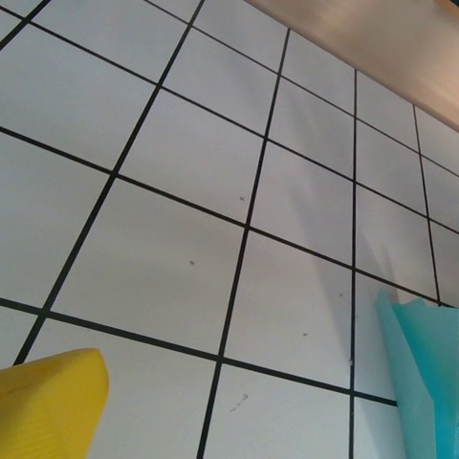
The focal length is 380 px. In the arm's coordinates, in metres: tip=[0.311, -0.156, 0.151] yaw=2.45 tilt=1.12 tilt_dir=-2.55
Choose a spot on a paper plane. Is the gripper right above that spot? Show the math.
Paper plane: at (427, 374)
Where the gripper would land: (152, 424)
Offset right in the picture ≈ 0.183 m
Offset up in the picture ≈ 0.041 m
Picture right, in the arm's axes = (cos(yaw), sin(yaw)) = (cos(2.45), sin(2.45)) = (-0.770, 0.638)
Picture up, in the arm's axes = (-sin(yaw), cos(yaw)) = (-0.638, -0.770)
Move = offset right × picture right + offset up × picture up = 0.183 × (-0.770, 0.638) + 0.041 × (-0.638, -0.770) = (-0.167, 0.085) m
Goal = tip + move = (0.311, -0.156) + (-0.167, 0.085) = (0.144, -0.071) m
Length of the move = √((-0.167)² + 0.085²) = 0.187 m
Lined up (within 0.02 m)? 0.187 ≥ 0.02, so no
